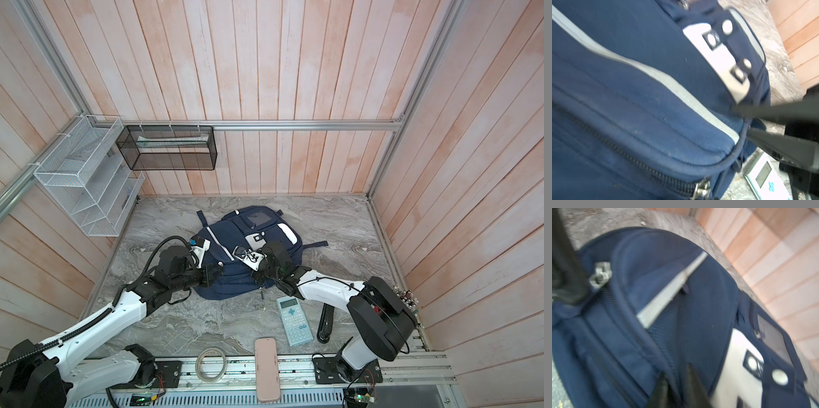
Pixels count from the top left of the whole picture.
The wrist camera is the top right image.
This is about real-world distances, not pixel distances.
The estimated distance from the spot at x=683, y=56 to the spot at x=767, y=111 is 10.0 centimetres.
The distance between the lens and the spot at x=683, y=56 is 17.0 centimetres.
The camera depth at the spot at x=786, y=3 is 65.4 centimetres.
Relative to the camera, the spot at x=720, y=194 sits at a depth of 14.4 centimetres.
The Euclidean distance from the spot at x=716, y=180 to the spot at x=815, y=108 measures 10.0 centimetres.
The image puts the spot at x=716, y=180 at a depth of 12.6 centimetres.
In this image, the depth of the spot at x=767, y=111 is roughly 13.1 centimetres.
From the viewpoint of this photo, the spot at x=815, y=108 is 11.4 centimetres away.
